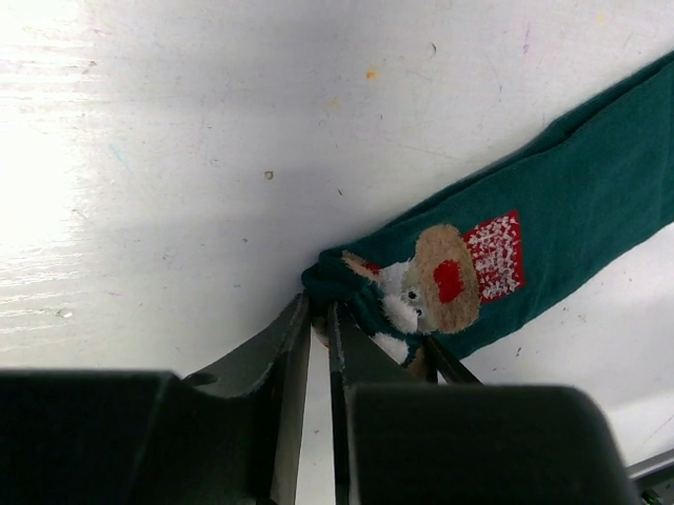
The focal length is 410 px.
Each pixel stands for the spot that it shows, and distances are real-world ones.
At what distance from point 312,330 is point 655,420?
0.353 meters

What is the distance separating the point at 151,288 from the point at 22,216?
40mm

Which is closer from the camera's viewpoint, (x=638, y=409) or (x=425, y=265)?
(x=425, y=265)

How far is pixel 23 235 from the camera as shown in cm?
11.1

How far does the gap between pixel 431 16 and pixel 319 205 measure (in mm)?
67

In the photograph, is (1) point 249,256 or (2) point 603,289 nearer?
(1) point 249,256

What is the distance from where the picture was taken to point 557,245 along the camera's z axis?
0.575ft

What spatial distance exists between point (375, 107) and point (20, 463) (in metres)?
0.123

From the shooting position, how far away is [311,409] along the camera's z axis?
0.607 feet

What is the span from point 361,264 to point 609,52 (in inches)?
4.79

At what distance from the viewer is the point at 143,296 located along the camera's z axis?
13.2 cm

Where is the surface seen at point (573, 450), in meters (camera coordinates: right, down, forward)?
(0.018, 0.015, 0.031)

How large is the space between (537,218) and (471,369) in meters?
0.091

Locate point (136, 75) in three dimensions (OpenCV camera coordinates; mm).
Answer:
(-50, -46, 103)

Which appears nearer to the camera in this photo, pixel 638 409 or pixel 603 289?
pixel 603 289

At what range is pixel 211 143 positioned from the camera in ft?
0.385

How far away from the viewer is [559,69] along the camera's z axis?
0.484 ft

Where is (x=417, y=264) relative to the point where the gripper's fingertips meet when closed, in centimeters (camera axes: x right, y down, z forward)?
(3.7, -1.4, 0.5)

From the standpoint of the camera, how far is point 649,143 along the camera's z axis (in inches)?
6.85

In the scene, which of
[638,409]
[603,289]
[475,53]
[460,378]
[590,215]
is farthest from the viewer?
[638,409]

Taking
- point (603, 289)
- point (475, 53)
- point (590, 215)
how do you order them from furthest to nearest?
1. point (603, 289)
2. point (590, 215)
3. point (475, 53)

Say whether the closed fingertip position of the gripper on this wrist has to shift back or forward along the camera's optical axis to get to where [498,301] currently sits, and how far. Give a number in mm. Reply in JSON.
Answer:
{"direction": "forward", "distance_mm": 27}

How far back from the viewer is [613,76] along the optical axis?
6.22 inches

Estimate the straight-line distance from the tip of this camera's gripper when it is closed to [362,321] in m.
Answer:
0.017

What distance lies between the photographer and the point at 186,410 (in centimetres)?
4.1

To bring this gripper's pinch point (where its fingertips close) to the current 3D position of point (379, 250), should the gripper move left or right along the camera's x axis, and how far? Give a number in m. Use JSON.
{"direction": "right", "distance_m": 0.022}

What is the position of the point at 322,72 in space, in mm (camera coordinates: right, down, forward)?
(-4, -53, 119)
